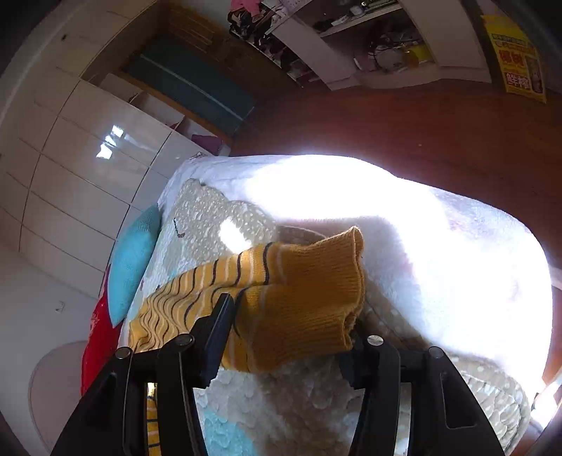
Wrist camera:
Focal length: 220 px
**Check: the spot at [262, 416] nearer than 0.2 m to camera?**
yes

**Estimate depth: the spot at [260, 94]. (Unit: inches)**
approx. 96.9 in

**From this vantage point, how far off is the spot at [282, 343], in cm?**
approx. 10.1 cm

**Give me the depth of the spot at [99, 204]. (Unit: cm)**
approx. 156.5 cm

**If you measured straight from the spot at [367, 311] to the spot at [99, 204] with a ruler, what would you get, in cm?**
approx. 234.2 cm

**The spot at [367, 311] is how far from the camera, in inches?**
approx. 4.7 in

